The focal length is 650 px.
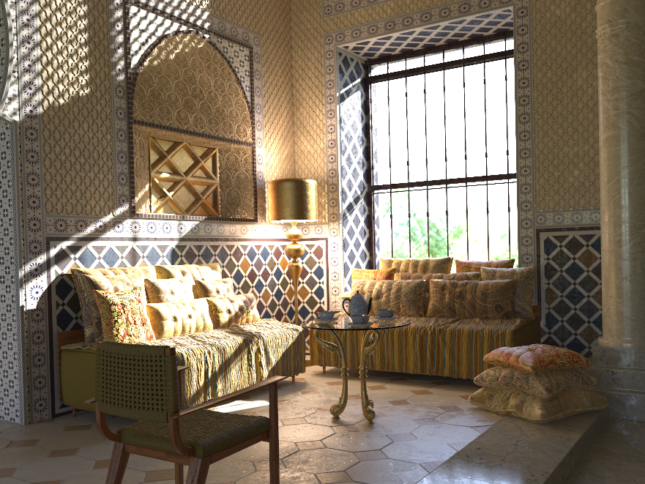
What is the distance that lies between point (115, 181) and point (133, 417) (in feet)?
15.2

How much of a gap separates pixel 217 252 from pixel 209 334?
185 cm

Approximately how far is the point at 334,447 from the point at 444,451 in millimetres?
938

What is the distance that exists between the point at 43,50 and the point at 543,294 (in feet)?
22.2

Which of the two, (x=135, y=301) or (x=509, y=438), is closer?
(x=509, y=438)

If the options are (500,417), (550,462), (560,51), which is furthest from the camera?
(560,51)

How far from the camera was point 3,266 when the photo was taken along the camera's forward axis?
6.75 m

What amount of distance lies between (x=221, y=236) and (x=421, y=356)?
3274 mm

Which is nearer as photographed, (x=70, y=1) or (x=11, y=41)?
(x=11, y=41)

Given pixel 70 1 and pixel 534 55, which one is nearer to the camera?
pixel 70 1

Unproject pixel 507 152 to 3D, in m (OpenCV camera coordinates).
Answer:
(2.82, -1.36, 9.95)

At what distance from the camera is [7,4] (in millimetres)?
6586

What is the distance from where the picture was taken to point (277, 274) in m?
10.3

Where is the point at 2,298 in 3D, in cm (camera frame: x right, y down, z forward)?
(-335, 59, 676)

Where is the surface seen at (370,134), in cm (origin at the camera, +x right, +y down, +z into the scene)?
(81, -184, 1117)

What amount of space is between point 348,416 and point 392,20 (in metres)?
6.13

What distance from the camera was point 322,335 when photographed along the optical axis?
898 centimetres

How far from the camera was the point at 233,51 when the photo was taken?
31.5ft

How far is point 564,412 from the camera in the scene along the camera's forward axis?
6.27 meters

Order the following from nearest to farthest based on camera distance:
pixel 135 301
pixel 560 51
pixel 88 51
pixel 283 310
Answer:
pixel 135 301 → pixel 88 51 → pixel 560 51 → pixel 283 310

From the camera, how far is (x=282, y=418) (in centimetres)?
661

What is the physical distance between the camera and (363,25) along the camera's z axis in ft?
33.3

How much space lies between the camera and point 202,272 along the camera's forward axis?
8.49m
